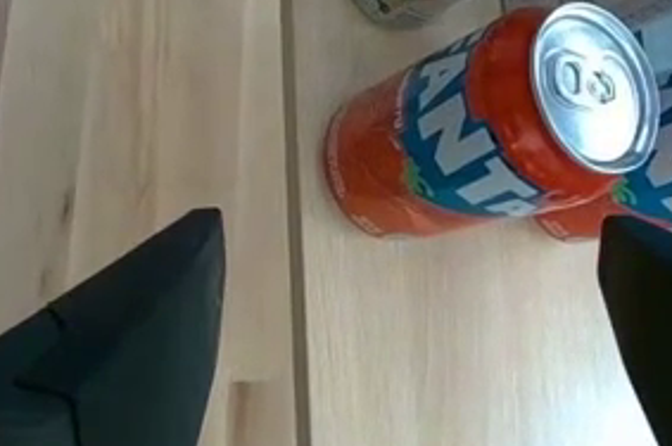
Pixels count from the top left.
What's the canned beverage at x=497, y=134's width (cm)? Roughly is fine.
6 cm
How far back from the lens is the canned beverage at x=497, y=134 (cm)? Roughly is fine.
23 cm
